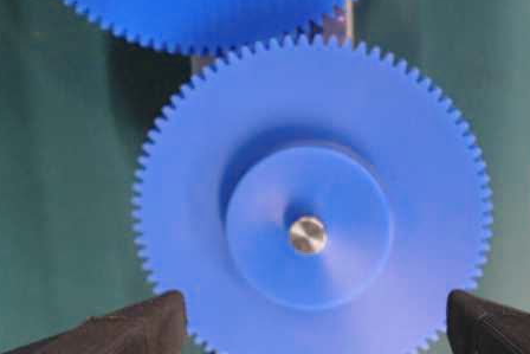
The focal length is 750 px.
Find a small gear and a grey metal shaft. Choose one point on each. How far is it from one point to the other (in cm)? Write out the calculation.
Small gear: at (422, 232), depth ≈ 26.3 cm
Grey metal shaft: at (306, 235), depth ≈ 25.0 cm
Gap across the image ≈ 4.0 cm
Depth gap = 26.3 - 25.0 = 1.3 cm
Straight-line distance = √(gap across the image² + depth gap²) = √(4.0² + 1.3²) = 4.2 cm
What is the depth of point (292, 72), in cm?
24.9
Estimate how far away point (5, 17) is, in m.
0.31
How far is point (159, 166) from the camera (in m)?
0.26
